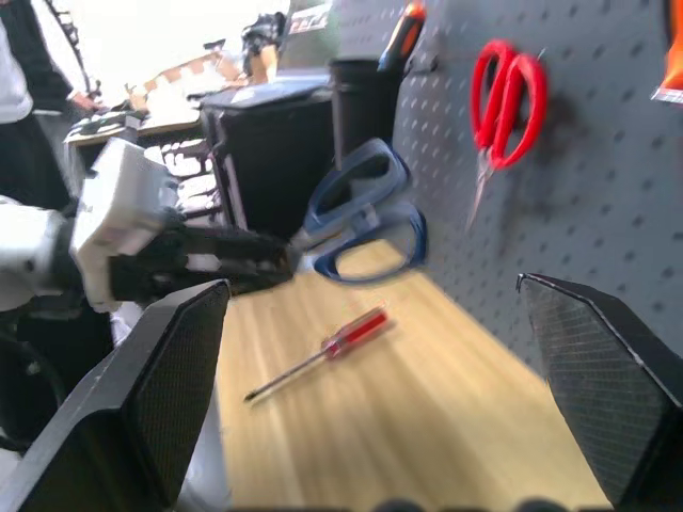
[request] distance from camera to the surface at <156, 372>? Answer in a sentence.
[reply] That's 6.7 cm.
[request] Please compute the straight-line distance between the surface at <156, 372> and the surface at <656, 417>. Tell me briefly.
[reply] Straight line: 7.6 cm.
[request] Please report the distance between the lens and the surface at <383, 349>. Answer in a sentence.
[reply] It's about 45.0 cm away.
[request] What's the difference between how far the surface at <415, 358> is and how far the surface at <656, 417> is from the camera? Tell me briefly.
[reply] 36.7 cm more distance.
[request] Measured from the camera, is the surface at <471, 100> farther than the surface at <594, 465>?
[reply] Yes.
